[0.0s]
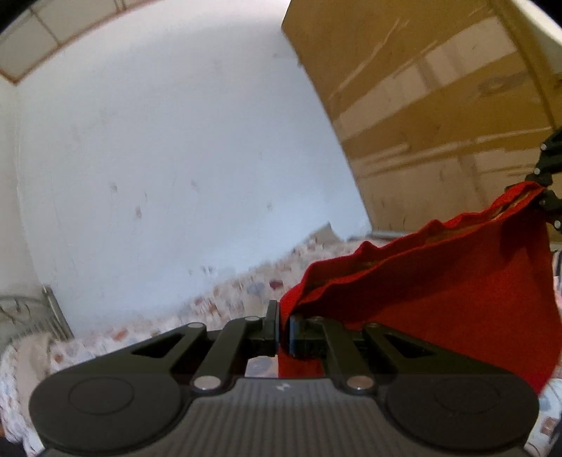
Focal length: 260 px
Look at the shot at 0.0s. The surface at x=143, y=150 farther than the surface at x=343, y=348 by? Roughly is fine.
1.3m.
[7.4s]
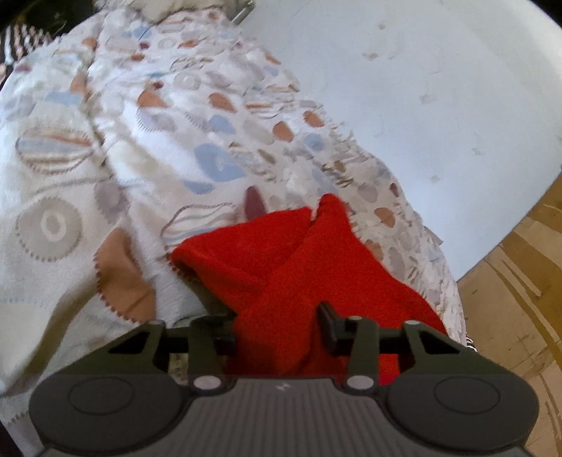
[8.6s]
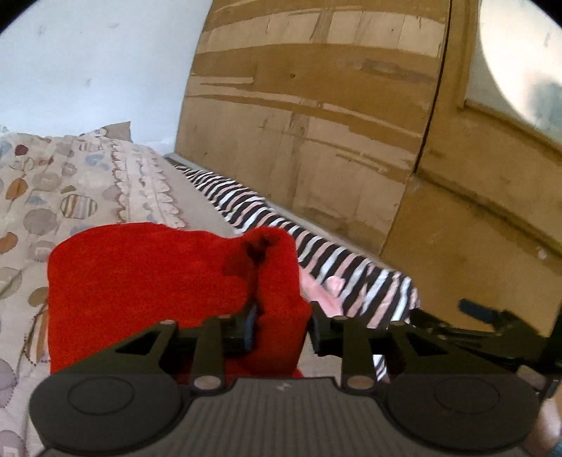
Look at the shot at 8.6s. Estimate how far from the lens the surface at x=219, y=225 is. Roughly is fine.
0.5m.
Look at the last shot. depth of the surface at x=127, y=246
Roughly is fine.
0.2m.
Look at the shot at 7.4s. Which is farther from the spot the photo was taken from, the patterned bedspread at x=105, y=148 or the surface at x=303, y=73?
The surface at x=303, y=73.
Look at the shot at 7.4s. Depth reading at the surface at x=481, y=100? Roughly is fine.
1.0m.
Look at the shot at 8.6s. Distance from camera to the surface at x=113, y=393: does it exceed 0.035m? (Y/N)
Y.
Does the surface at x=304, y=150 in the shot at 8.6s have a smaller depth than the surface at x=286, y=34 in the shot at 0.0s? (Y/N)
Y.
